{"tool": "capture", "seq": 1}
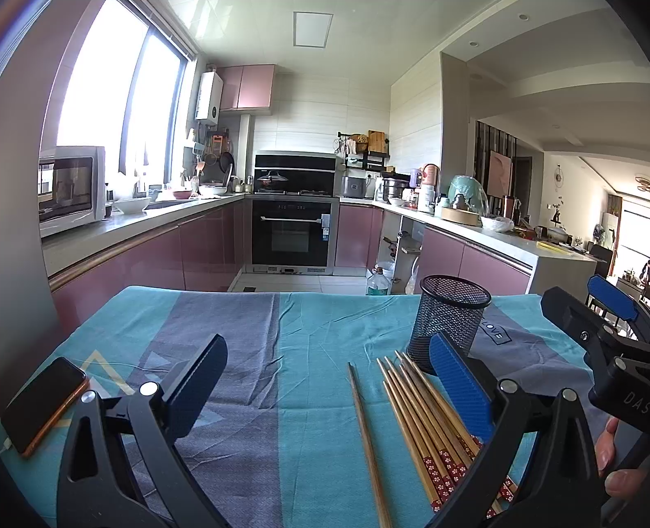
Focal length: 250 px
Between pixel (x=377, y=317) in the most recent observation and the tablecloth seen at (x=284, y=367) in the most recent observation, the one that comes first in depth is the tablecloth seen at (x=284, y=367) in the most recent observation.
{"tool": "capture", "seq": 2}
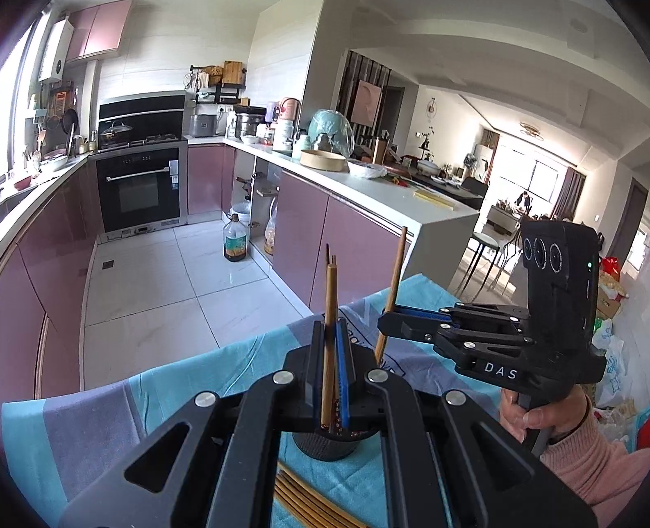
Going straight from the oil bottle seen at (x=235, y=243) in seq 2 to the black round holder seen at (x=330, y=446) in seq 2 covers 1629 millimeters.
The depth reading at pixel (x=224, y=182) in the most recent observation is 2040 millimeters.
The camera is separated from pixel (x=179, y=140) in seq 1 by 1777 millimeters.
